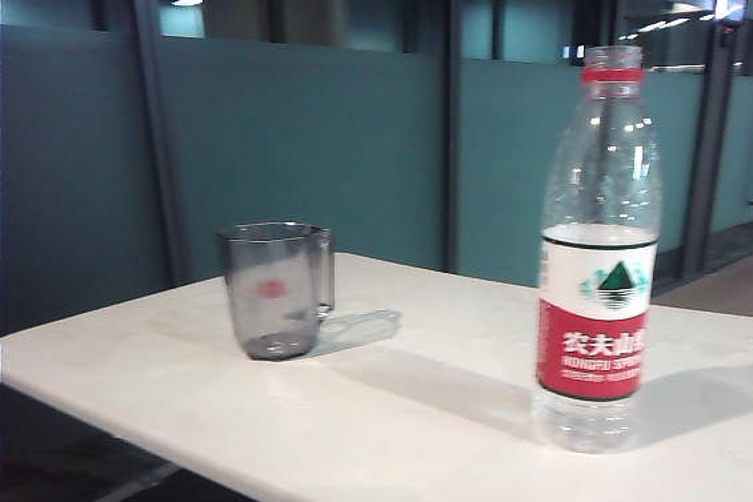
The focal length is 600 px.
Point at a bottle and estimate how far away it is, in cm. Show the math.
Location: (603, 196)
Edge pixels: (575, 449), (620, 46)
Size in the image = sqrt((620 - 575)**2 + (449 - 46)**2) = 406 px
Actual size ~ 23.0 cm
Distance = focal length * actual size / size in the image = 600 * 23.0 / 406 = 34.0 cm
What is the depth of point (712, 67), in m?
3.596
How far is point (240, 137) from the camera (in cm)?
161.8
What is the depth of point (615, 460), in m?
0.370
